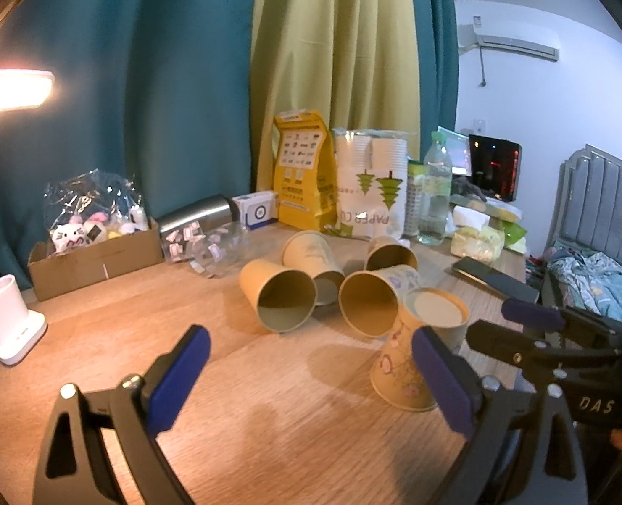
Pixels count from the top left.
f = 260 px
Measured from the camera, the closer of the spot at column 412, row 239 and the spot at column 182, row 328 is the spot at column 182, row 328.
The vector from the spot at column 474, row 300 to the spot at column 412, row 239 has a length of 232mm.
From the lens, the spot at column 474, row 300 is about 315mm away.
Seen from the camera, the spot at column 164, row 67 lies at a depth of 316mm.
The spot at column 110, row 288 appears at a camera distance of 303mm.
From the camera's viewpoint, the closer of the spot at column 346, row 71 and the spot at column 382, row 328 is the spot at column 382, row 328.
